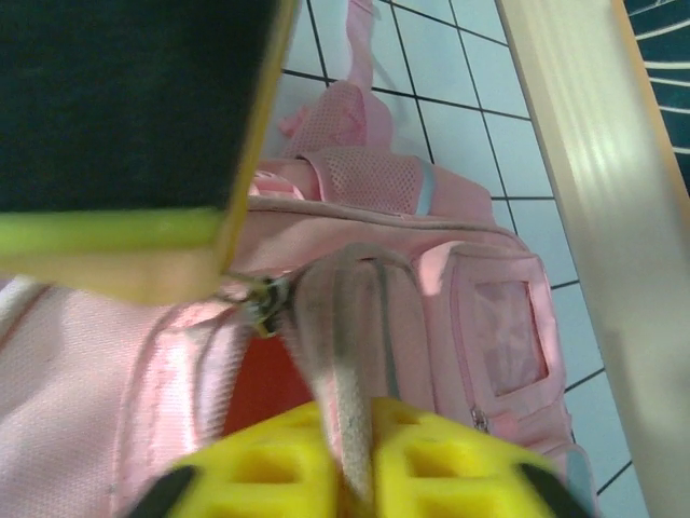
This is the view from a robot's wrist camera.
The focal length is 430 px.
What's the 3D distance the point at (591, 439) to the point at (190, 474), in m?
0.474 m
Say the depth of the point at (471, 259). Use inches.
9.9 in
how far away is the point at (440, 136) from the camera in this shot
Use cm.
40.1 cm
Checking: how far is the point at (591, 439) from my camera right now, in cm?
42.3 cm
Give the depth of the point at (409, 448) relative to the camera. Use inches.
2.7 in
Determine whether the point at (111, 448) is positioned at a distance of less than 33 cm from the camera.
yes
